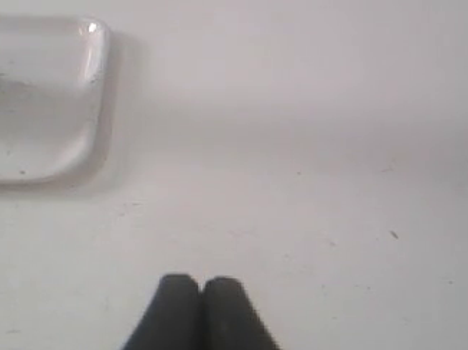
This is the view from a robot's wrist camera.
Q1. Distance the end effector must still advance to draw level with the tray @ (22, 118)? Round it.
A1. 0.32 metres

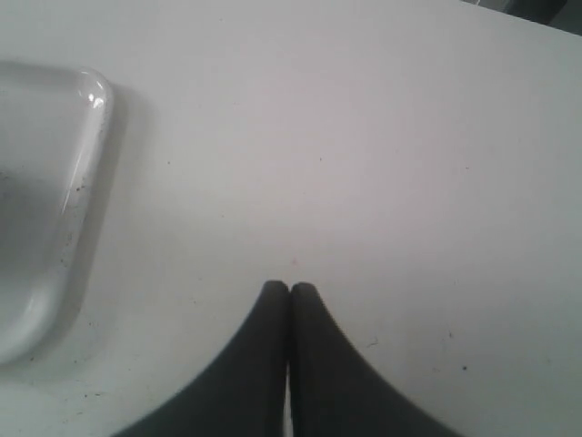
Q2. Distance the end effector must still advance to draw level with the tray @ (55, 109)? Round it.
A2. 0.20 metres

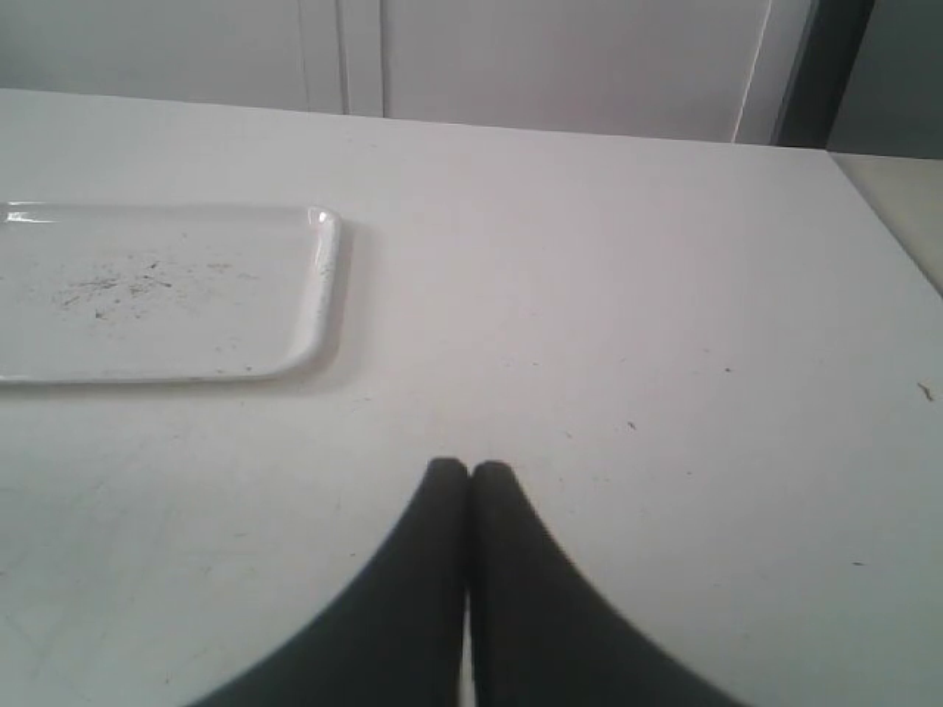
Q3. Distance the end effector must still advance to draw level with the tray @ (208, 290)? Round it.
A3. 0.33 metres

